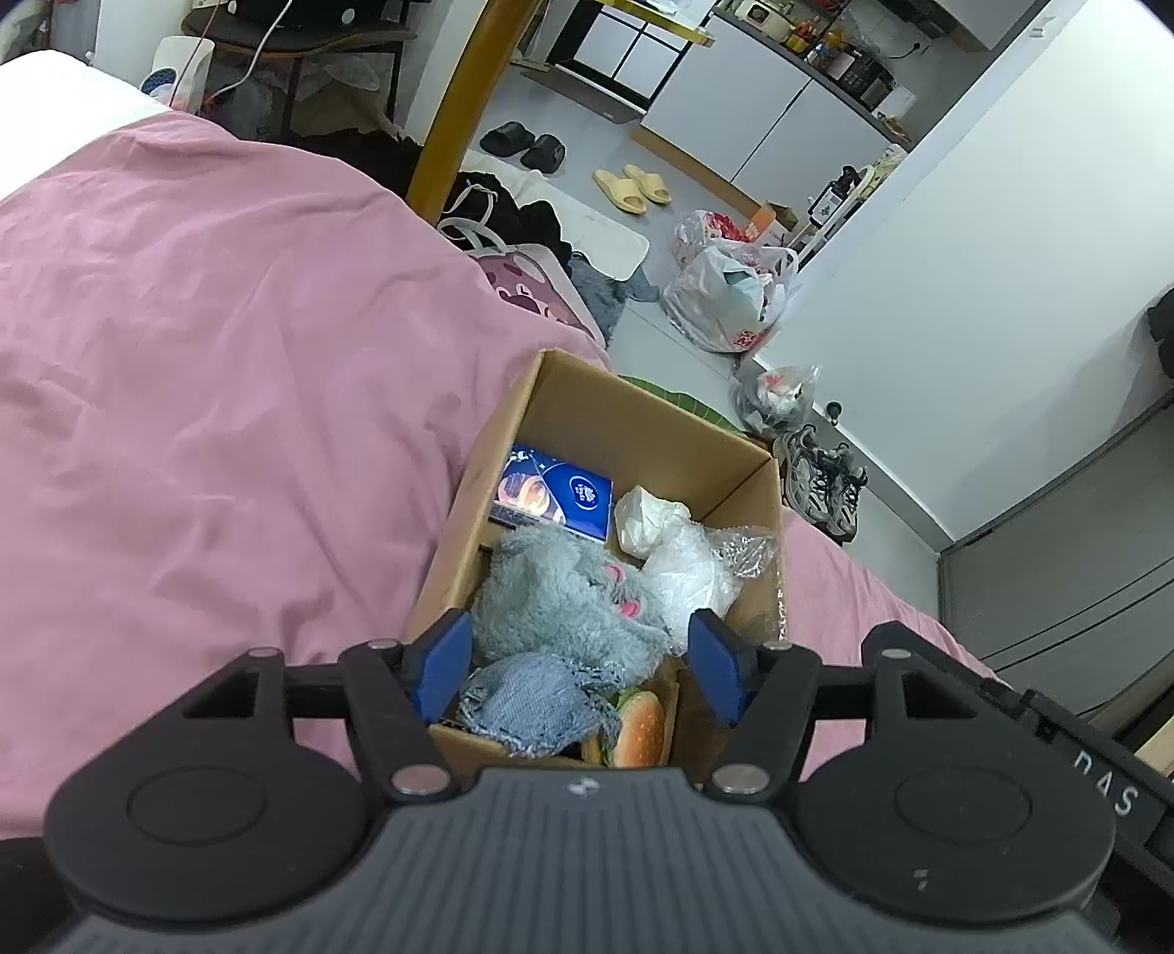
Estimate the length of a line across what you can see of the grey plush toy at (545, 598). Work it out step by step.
True size ~ 8.9 cm
Edge pixels: (481, 588), (663, 619)
Size in the image = sqrt((663 - 481)**2 + (619 - 588)**2) = 185 px
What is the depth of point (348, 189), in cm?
37.5
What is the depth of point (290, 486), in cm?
26.4
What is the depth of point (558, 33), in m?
2.074
